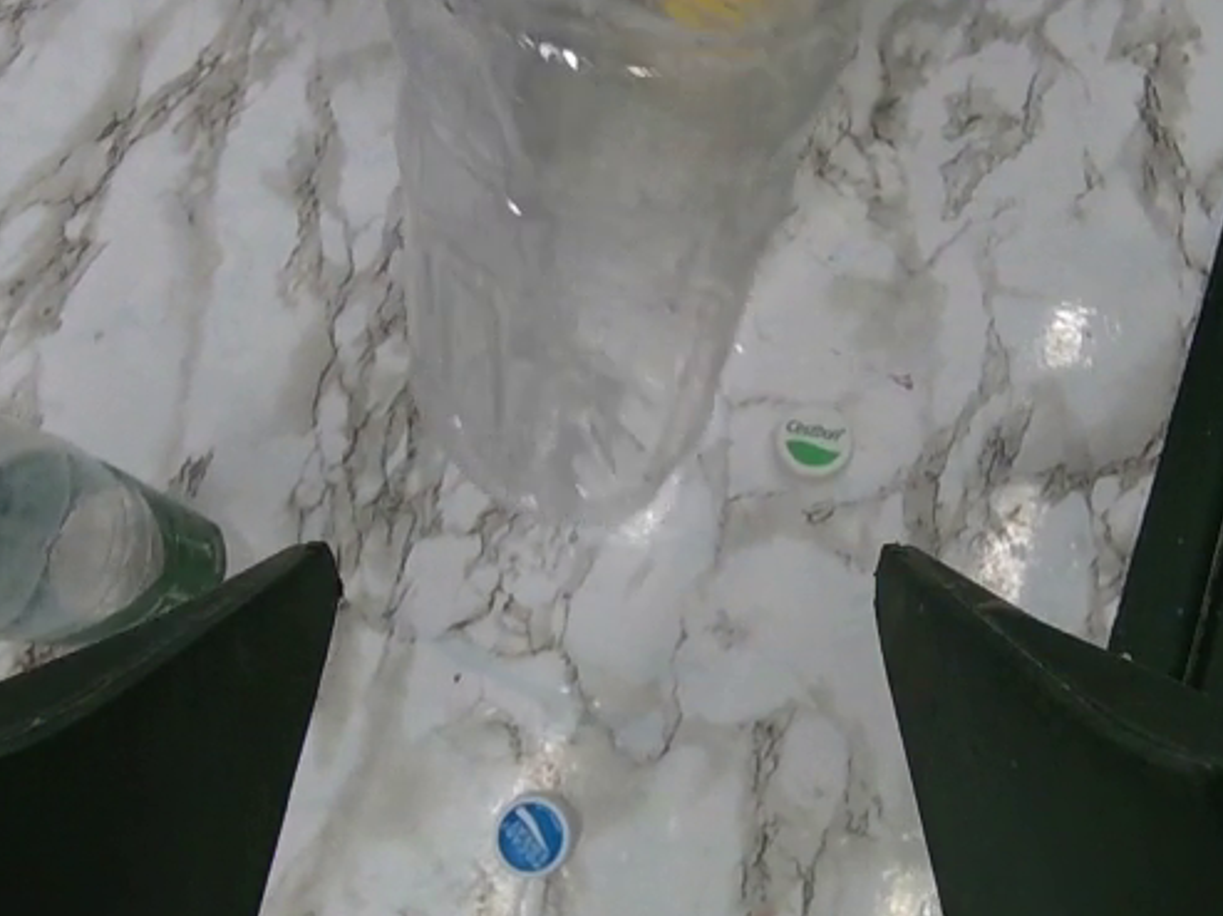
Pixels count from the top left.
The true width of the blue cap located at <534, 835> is three centimetres.
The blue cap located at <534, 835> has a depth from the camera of thirty-six centimetres.
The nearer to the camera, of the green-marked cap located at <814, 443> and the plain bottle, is the plain bottle.
